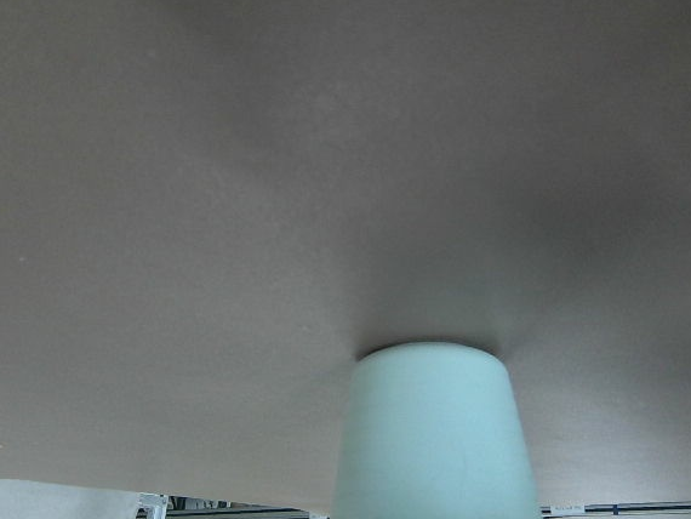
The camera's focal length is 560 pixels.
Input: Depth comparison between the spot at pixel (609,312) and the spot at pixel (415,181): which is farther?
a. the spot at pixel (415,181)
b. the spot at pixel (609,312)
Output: b
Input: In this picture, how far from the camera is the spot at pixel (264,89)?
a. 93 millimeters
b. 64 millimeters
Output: a
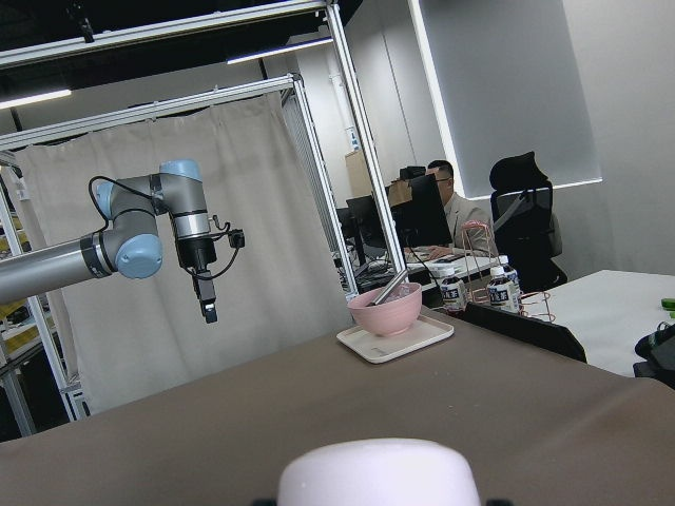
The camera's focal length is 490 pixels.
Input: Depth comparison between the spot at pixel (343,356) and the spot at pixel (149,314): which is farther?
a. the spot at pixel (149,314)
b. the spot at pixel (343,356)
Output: a
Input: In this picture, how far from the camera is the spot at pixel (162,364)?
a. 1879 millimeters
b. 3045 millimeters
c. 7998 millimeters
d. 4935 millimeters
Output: a
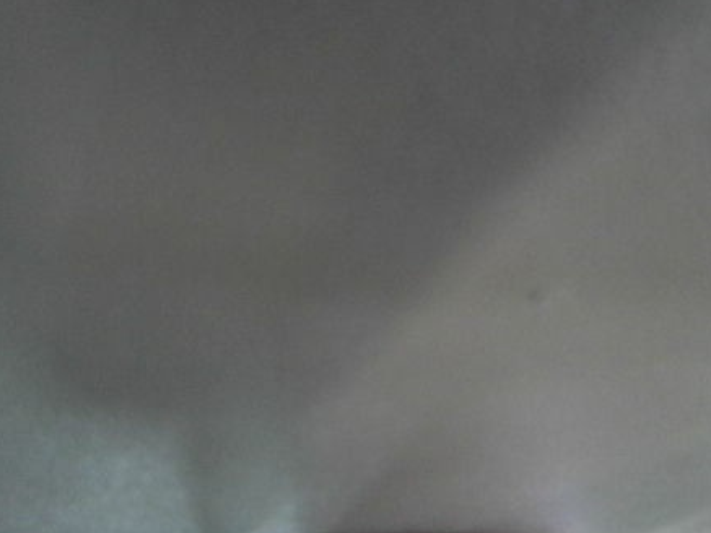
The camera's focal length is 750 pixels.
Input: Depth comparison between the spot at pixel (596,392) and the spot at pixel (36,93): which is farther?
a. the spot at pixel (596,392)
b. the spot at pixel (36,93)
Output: a
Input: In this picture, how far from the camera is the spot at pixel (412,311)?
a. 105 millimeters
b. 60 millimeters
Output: b
